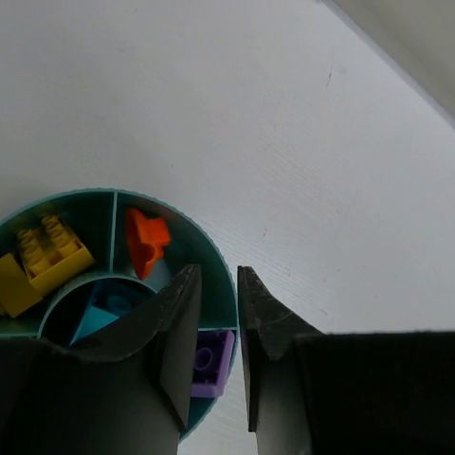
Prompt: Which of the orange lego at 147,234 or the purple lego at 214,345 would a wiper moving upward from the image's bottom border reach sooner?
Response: the purple lego

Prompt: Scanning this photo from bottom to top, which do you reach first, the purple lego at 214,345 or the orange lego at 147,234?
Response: the purple lego

